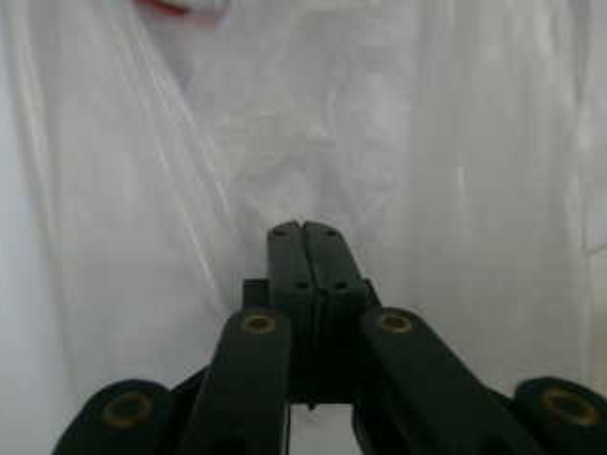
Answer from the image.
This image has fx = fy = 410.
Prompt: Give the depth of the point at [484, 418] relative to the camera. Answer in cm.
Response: ~5 cm

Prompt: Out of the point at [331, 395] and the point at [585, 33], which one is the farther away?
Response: the point at [585, 33]

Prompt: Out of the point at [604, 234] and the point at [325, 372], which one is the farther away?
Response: the point at [604, 234]

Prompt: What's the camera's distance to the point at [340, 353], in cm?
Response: ~8 cm

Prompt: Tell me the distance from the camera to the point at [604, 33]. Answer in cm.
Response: ~17 cm

